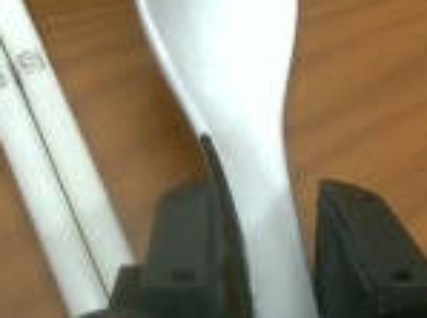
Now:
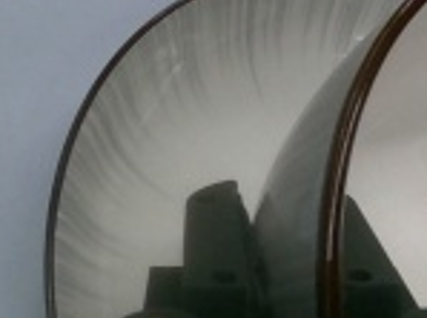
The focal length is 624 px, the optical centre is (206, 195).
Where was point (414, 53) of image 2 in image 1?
out of view
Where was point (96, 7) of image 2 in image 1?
out of view
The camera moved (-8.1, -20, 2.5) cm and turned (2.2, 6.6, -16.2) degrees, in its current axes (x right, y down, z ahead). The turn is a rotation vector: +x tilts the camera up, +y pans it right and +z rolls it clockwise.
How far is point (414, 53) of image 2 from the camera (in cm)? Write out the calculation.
In image 1: out of view, so can't triangulate
Estimated depth ≈ 10.5 cm
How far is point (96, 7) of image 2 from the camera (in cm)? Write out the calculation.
In image 1: out of view, so can't triangulate
Estimated depth ≈ 18.5 cm
